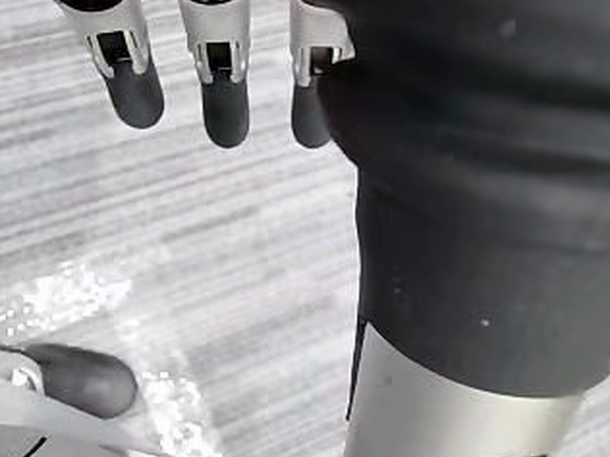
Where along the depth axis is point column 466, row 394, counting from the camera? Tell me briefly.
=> Somewhere near 7.1 cm.
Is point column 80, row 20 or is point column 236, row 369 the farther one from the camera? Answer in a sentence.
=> It would be point column 236, row 369.
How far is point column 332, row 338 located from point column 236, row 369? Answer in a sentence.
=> I get 10.7 cm.
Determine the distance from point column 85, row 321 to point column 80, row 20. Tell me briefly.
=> Approximately 43.6 cm.
